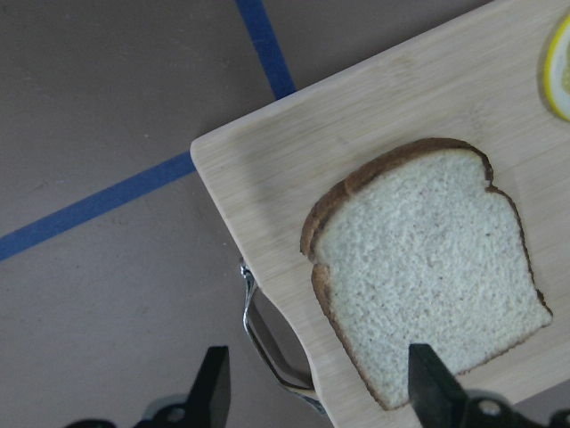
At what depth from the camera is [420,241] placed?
19.5 centimetres

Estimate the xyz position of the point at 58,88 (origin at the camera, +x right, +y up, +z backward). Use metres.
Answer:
(-0.094, 0.052, -0.170)

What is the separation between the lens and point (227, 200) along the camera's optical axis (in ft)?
0.60

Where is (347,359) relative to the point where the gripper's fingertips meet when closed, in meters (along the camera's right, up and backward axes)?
(0.022, -0.024, -0.072)

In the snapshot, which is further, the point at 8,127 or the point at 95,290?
the point at 95,290

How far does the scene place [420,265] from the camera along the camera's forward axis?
200 millimetres

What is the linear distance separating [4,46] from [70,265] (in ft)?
0.32

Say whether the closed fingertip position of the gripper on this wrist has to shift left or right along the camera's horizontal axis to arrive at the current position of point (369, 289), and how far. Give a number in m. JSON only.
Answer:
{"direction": "right", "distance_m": 0.028}

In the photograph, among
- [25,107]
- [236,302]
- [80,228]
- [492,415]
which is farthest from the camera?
[236,302]

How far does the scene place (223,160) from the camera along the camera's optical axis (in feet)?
0.58

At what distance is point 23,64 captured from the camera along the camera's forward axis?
16.5 centimetres

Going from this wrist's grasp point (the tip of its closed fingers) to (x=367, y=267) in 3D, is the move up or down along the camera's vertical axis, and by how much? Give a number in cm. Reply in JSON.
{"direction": "up", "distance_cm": 3.3}

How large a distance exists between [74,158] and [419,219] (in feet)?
0.51

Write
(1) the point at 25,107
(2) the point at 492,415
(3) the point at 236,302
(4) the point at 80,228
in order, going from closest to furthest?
(2) the point at 492,415
(1) the point at 25,107
(4) the point at 80,228
(3) the point at 236,302

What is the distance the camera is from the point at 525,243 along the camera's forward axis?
222mm

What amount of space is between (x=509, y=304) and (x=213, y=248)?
158 millimetres

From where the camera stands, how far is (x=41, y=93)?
0.557 feet

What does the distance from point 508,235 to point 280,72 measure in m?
0.13

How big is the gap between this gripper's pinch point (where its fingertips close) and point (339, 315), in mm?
45

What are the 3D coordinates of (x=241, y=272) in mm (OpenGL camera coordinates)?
(-23, -30, -213)

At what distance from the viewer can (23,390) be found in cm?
22.2

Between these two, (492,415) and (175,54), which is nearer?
(492,415)

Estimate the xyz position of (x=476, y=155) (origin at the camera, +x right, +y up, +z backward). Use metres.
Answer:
(0.082, 0.025, -0.179)

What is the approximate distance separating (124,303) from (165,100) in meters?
0.10

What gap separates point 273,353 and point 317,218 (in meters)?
0.10

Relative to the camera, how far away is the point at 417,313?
0.695 feet
